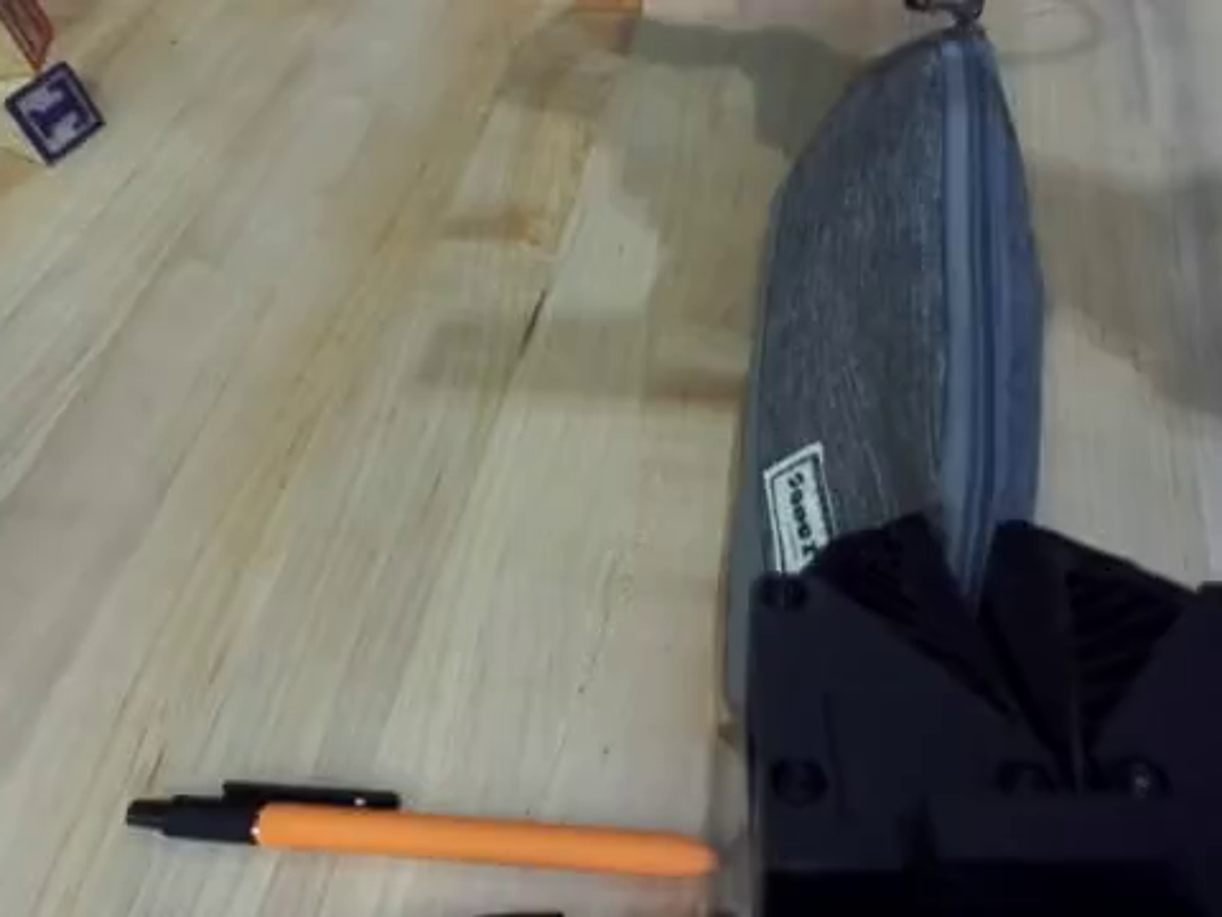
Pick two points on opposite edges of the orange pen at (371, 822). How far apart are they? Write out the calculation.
True size ≈ 14.4 cm
Endpoints: (131, 805), (710, 848)
Size in pixels = √((710 − 131)² + (848 − 805)²) = 581 px
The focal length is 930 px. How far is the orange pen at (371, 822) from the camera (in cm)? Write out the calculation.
Depth = focal length × true size / size in pixels = 930 × 14.4 / 581 = 23.0 cm
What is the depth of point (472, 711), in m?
0.25
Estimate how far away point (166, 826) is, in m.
0.23
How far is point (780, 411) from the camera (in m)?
0.25
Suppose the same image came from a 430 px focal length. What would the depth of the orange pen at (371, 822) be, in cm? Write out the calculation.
Depth = focal length × true size / size in pixels = 430 × 14.4 / 581 = 10.7 cm
